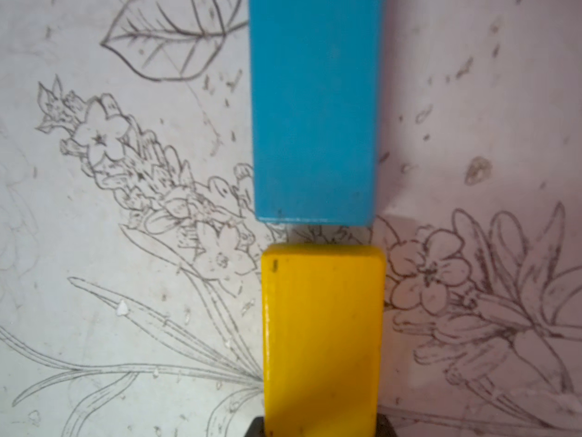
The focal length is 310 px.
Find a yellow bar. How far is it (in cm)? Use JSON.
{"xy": [321, 282], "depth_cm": 7.5}
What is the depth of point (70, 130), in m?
0.103
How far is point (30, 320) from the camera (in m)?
0.125
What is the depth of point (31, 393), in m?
0.133
